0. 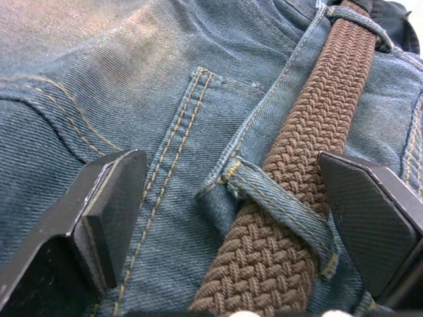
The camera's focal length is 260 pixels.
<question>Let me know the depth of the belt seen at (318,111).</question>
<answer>11.5 cm</answer>
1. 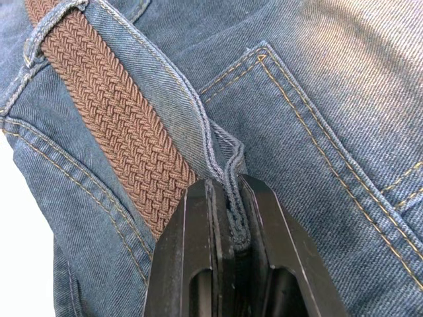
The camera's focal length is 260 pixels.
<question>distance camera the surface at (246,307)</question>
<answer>7.0 cm</answer>
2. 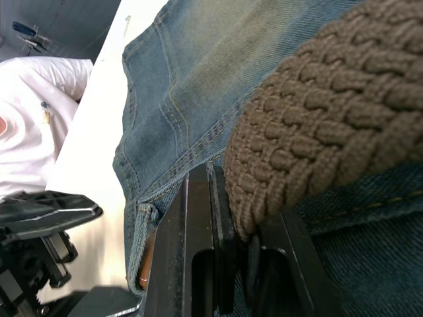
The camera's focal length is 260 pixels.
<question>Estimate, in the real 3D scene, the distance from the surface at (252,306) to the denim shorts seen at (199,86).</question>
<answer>14.1 cm</answer>
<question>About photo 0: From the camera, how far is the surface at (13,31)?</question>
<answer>12.3 cm</answer>
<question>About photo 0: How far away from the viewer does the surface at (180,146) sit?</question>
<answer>11.1 cm</answer>
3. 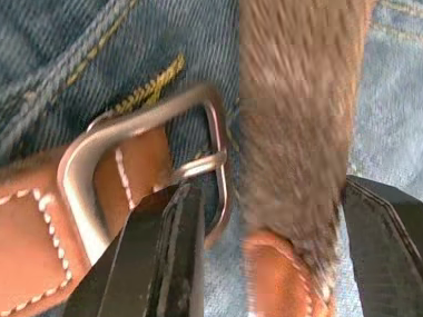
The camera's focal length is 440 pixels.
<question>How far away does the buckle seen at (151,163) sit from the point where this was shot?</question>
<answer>9.7 cm</answer>
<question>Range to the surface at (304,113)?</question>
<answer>9.4 cm</answer>
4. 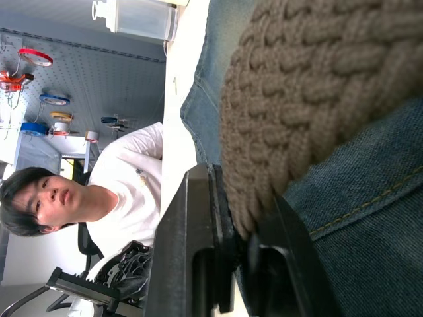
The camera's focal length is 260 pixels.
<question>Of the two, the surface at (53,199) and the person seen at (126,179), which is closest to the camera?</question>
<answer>the surface at (53,199)</answer>
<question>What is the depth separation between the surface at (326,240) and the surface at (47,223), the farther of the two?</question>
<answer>64.7 cm</answer>
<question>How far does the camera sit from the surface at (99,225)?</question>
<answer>87.5 cm</answer>
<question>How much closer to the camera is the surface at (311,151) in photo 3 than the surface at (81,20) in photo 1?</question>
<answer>3.7 cm</answer>
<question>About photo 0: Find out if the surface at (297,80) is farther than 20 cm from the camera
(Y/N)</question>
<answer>N</answer>
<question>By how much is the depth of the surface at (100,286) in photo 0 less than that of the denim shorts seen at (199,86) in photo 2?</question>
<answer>11.0 cm</answer>
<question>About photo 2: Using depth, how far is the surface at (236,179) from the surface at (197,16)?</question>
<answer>21.0 cm</answer>
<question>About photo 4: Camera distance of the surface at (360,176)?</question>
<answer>11.7 cm</answer>
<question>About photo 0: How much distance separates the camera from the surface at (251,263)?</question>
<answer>7.7 cm</answer>
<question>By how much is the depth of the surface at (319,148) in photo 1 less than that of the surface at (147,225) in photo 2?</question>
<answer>3.5 cm</answer>
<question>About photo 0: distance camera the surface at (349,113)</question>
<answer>11.7 cm</answer>
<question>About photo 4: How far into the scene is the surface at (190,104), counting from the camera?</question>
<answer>40.9 cm</answer>
